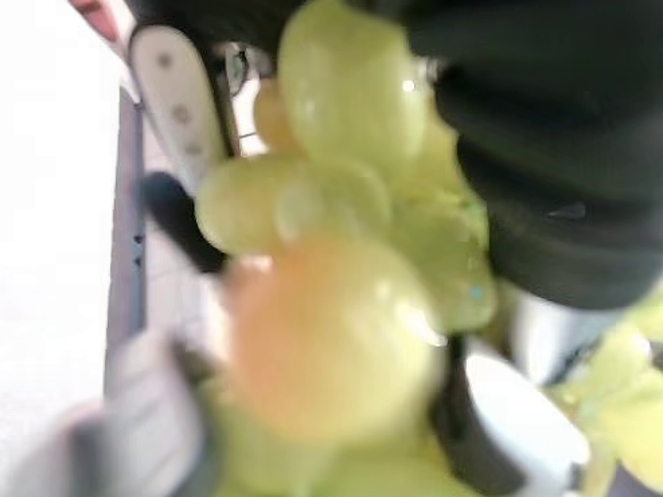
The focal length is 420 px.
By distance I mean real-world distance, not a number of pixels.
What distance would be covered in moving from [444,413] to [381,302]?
2.4 centimetres

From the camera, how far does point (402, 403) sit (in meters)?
0.064

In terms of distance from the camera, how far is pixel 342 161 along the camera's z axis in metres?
0.077

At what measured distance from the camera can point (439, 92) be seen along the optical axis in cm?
6.8

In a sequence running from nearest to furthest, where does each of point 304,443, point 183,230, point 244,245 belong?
point 304,443
point 244,245
point 183,230

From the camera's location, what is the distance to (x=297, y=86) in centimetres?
7.4

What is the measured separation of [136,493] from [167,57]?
8.0 centimetres

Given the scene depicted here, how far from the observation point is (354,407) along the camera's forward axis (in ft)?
0.196

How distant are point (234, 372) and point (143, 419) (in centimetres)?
1.7

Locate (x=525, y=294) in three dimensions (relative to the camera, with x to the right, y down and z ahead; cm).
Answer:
(3.1, 0.8, 6.7)

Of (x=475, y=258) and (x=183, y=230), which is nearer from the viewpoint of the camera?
(x=475, y=258)

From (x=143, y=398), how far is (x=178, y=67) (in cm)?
6.5

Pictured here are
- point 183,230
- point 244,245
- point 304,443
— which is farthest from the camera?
point 183,230

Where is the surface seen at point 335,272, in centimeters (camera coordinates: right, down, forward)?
(0.0, 0.4, 6.4)

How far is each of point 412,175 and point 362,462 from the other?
52 mm

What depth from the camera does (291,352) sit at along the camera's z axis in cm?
6.0

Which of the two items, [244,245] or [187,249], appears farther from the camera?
[187,249]

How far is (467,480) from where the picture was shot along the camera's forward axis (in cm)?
7.1

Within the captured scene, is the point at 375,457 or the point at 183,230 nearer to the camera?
the point at 375,457

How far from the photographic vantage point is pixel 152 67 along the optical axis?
3.48 inches

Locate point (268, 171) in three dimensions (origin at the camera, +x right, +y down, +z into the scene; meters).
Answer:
(-0.013, -0.015, 0.086)

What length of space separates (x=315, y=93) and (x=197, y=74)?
3.4 cm

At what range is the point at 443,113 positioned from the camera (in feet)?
0.226
